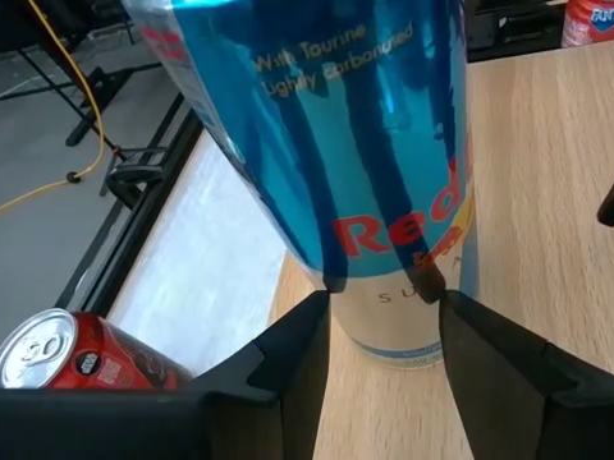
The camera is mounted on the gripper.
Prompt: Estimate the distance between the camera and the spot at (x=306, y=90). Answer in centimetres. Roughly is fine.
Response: ~6 cm.

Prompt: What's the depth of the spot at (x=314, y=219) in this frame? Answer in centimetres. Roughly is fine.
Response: ~9 cm.

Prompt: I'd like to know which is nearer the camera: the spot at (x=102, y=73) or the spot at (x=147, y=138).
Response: The spot at (x=147, y=138).

